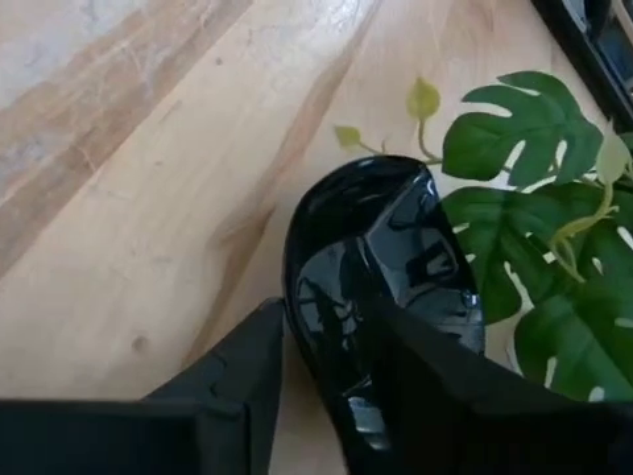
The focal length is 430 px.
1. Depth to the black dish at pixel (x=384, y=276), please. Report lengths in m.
0.115
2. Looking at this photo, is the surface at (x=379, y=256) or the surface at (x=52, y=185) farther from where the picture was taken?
surface at (x=379, y=256)
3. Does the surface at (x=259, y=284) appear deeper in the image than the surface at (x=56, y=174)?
yes
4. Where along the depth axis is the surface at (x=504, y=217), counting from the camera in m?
0.153
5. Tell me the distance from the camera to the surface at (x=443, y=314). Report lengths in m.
0.119
